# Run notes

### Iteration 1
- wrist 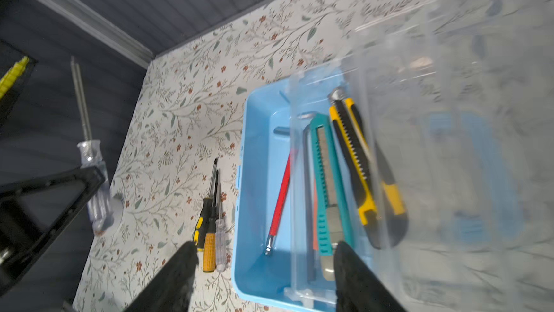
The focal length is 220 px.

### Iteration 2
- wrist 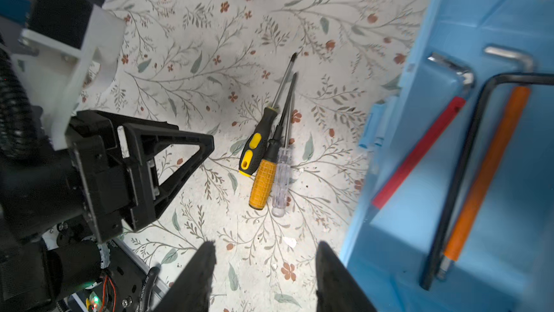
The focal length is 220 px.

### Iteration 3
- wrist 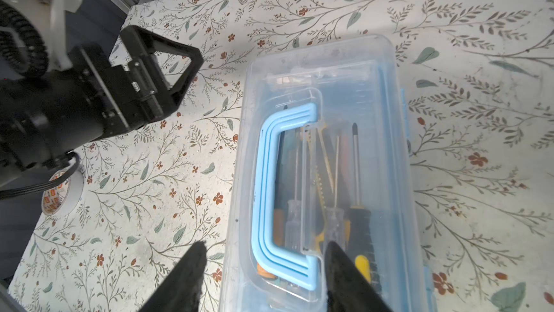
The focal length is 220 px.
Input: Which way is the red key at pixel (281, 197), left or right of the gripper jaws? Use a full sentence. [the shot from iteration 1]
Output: The lateral correction needed for the red key at pixel (281, 197) is to the right.
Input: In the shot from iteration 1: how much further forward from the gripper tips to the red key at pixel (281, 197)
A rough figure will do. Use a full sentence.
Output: Along where the gripper points, the separation between its tips and the red key at pixel (281, 197) is 19 cm.
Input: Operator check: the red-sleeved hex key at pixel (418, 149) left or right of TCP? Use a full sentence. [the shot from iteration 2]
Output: With the gripper as reference, the red-sleeved hex key at pixel (418, 149) sits to the right.
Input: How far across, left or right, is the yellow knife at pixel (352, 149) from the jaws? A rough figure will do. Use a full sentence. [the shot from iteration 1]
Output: Laterally, the yellow knife at pixel (352, 149) lies away from the gripper tips by 9 cm right.
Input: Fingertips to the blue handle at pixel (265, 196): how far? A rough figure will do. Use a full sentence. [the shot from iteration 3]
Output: The distance separating the blue handle at pixel (265, 196) from the fingertips is 9 cm.
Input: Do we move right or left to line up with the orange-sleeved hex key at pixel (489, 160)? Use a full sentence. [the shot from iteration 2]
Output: Relative to the gripper, the orange-sleeved hex key at pixel (489, 160) is on the right.
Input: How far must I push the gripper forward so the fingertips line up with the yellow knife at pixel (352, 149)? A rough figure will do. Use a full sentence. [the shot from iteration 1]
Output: The approach-axis offset between the TCP and the yellow knife at pixel (352, 149) is 13 cm.
